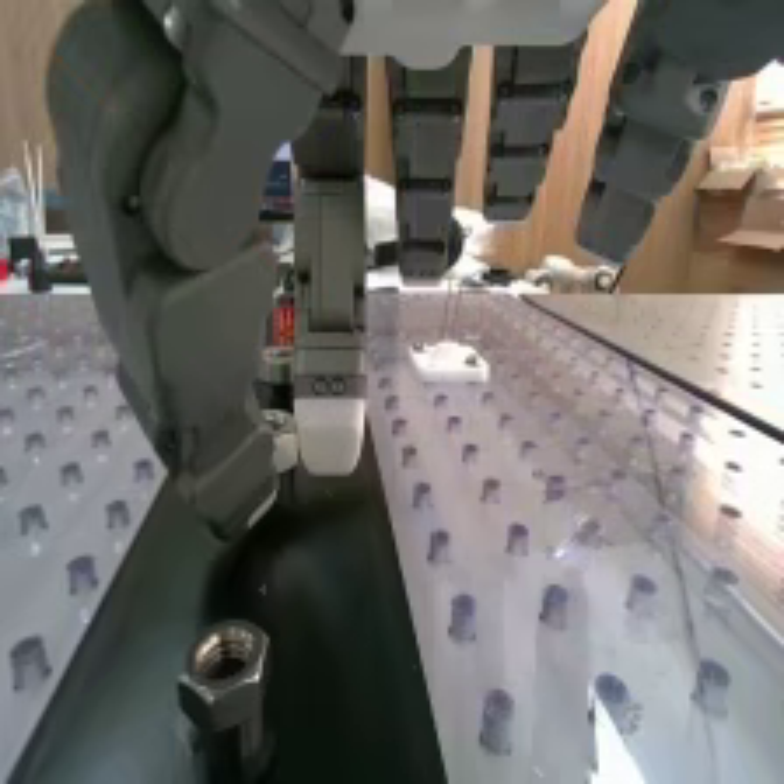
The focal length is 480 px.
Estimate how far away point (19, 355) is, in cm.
27.9
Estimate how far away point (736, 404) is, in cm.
24.7
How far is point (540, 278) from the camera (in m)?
2.534
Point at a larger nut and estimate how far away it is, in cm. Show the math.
Pixel: (222, 687)
Edges: (188, 672), (264, 680)
Size in pixels = √((264 − 188)² + (680 − 672)²) = 76 px
Real size ≈ 1.2 cm
Depth = focal length × real size / size in pixels = 480 × 1.2 / 76 = 7.6 cm
